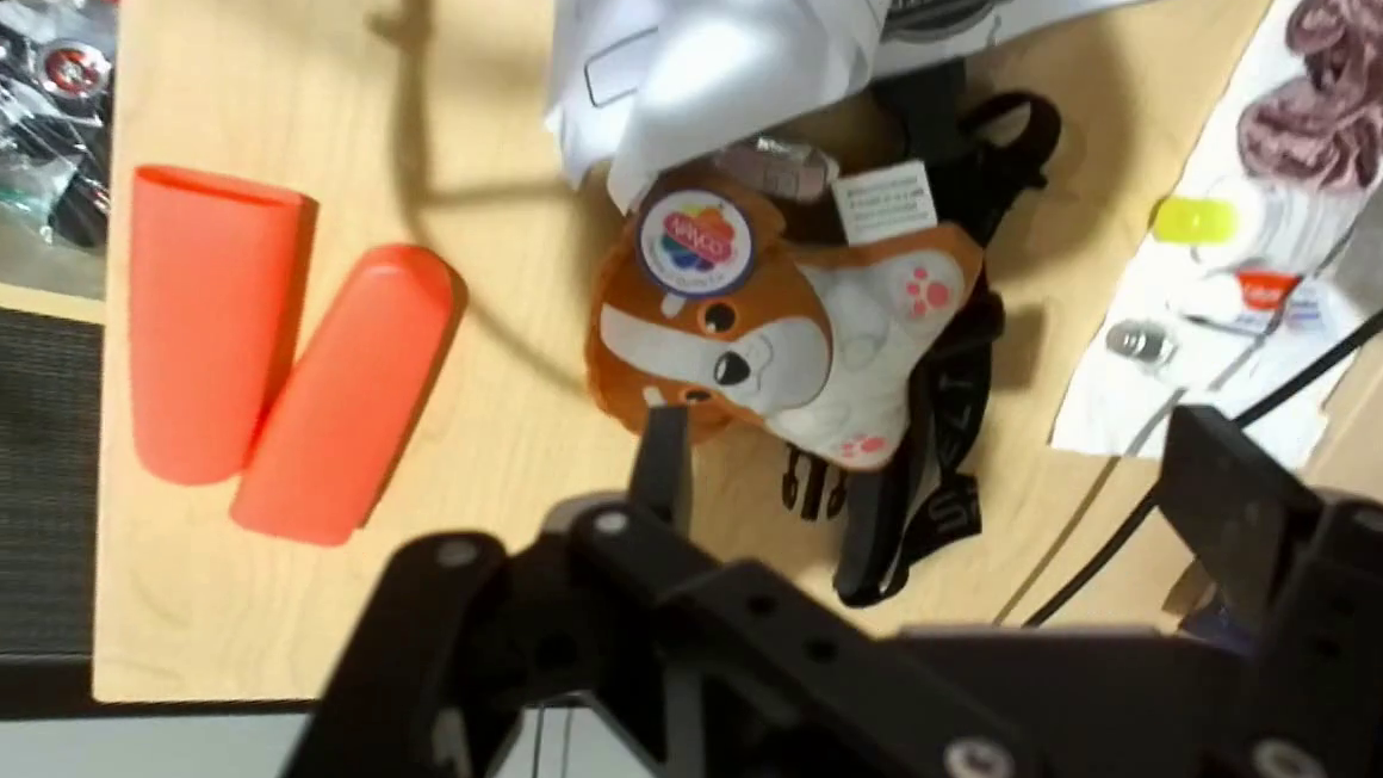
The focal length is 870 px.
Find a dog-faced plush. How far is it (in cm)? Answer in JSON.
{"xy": [755, 329], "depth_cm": 27.8}
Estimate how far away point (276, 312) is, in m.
0.28
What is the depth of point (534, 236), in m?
0.31
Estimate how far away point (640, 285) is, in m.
0.28
